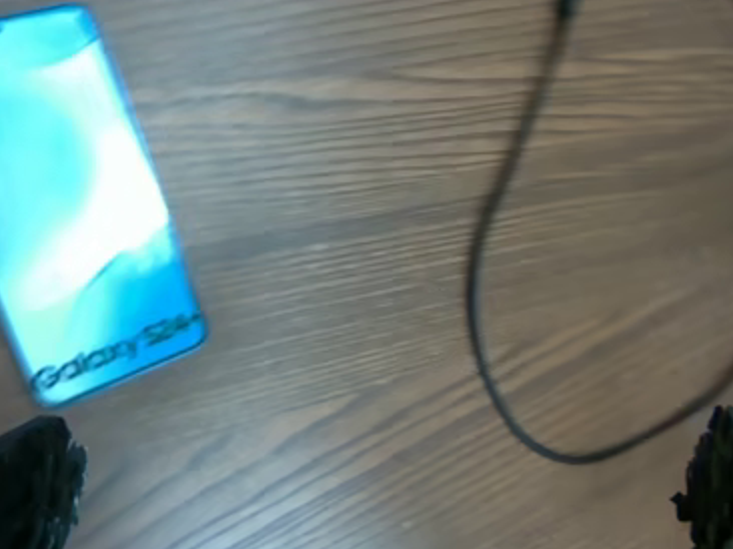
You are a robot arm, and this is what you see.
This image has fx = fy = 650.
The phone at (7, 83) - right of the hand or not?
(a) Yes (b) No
(b)
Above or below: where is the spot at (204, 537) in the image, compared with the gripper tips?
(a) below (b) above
(a)
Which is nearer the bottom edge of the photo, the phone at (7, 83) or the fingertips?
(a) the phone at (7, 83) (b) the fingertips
(b)
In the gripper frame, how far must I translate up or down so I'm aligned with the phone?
0.9 centimeters up.
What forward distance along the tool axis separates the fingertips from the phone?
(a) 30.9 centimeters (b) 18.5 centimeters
(b)
